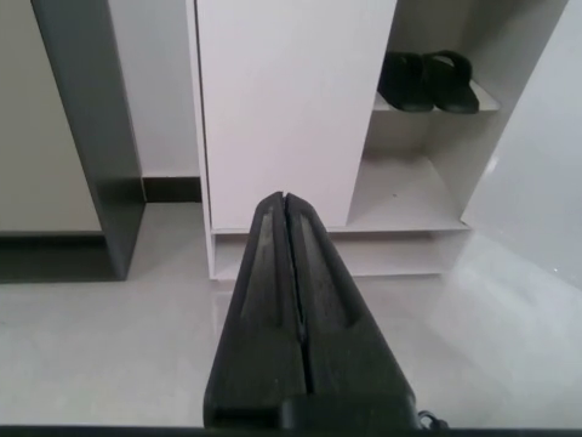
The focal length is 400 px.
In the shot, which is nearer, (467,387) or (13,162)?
(13,162)

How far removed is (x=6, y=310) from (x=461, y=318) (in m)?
0.979

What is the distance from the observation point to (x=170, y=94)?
0.913m

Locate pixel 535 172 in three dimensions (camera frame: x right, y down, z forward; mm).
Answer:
(420, -79, 737)

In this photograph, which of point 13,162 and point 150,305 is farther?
point 150,305

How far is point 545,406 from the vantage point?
2.573ft

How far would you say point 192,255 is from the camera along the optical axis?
95.2cm

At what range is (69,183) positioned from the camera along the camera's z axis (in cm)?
67.1

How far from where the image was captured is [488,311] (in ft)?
3.024

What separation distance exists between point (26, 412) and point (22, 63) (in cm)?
57.6

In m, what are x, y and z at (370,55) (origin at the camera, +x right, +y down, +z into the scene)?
(0.114, -0.240, 0.604)

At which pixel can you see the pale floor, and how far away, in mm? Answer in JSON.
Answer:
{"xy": [47, 340], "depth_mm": 749}

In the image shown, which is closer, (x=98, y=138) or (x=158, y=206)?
(x=98, y=138)

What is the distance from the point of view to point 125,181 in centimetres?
87.9

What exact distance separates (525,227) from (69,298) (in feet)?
3.064

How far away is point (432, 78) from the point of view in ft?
2.627

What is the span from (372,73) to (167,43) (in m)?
0.471

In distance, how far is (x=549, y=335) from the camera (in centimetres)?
89.3
